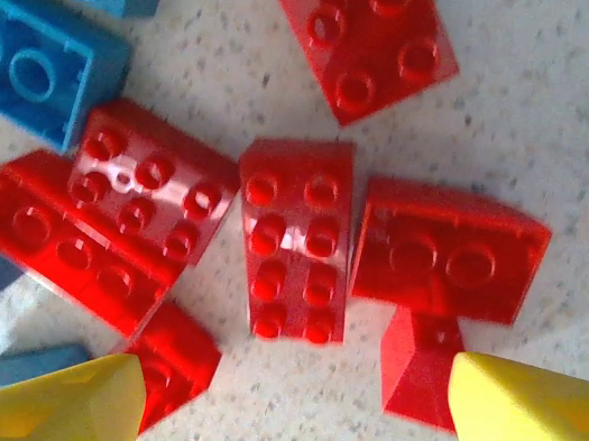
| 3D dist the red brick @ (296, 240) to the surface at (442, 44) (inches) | 2.5 |
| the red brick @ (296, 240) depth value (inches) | 5.1 |
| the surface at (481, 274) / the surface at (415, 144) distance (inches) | 1.6 |
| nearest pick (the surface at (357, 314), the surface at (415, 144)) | surface at (415, 144) |
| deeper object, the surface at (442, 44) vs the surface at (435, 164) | surface at (435, 164) |
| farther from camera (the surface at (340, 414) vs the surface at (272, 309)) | surface at (340, 414) |
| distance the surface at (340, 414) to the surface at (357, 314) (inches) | 2.1 |
